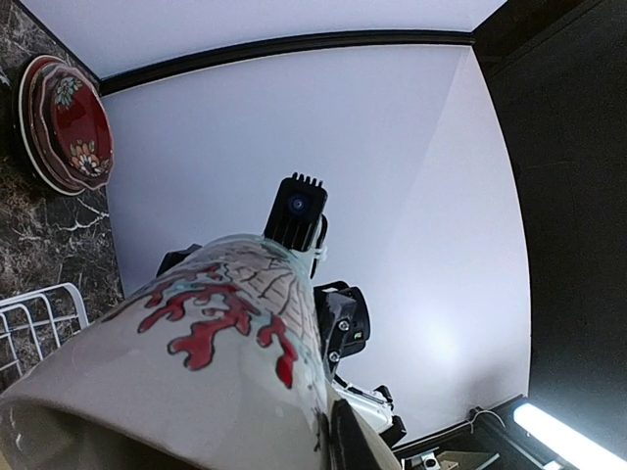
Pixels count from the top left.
Camera distance of point [567, 145]?
A. 2424.4 centimeters
B. 501.7 centimeters
C. 228.2 centimeters
D. 1102.8 centimeters
C
Depth estimate for point [360, 35], please.
A. 101.8 centimeters
B. 69.9 centimeters
C. 215.8 centimeters
D. 148.2 centimeters
B
Which of point [564, 81] and point [401, 179] is the camera farther from?
A. point [564, 81]
B. point [401, 179]
A
Given point [25, 310] and point [130, 257], return the one closer to the camera.
A. point [130, 257]
B. point [25, 310]
B
How far into the scene is point [345, 244], counting from the camera?
A. 136.0 centimeters
B. 70.6 centimeters
B
Measure the straight-line distance from point [360, 35] to point [345, 244].
A. 26.1 centimeters
B. 49.8 centimeters
C. 95.1 centimeters
D. 13.6 centimeters
B
Point [130, 257] and point [567, 145]: distance?
A. 326.9 centimeters
B. 703.7 centimeters
A
